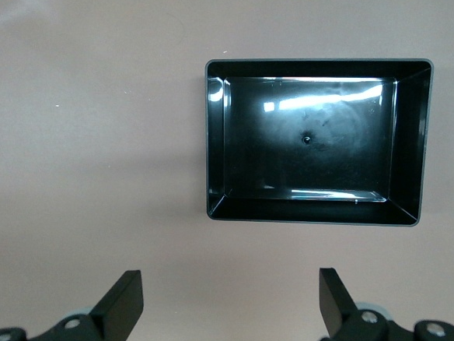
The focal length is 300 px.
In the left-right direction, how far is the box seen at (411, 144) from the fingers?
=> For the box seen at (411, 144): 27.1 cm right.
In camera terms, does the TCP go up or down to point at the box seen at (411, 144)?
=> That's a move up.
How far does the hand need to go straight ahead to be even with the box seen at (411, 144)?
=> That'd be 32.1 cm.
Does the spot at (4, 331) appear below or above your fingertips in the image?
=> In the image, the spot at (4, 331) is below the fingertips.
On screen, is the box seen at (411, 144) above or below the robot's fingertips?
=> In the picture, the box seen at (411, 144) is above the robot's fingertips.
